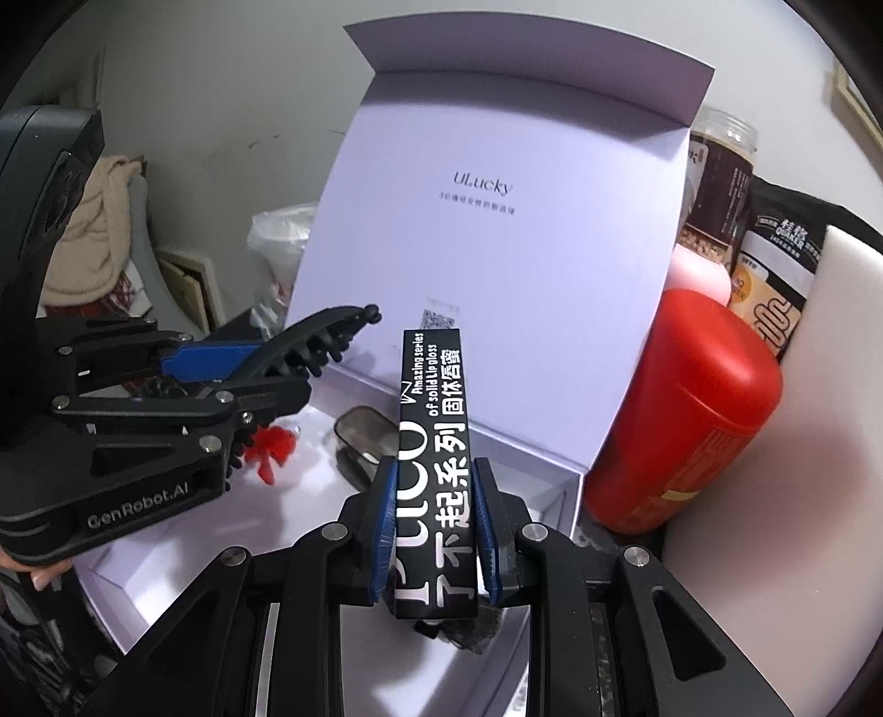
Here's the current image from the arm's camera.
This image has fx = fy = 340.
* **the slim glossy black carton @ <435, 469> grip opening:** 2.4 cm
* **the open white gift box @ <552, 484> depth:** 19.1 cm
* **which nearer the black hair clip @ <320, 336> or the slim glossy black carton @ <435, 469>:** the slim glossy black carton
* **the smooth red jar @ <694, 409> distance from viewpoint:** 12.9 cm
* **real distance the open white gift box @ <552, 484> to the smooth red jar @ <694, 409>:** 9.6 cm
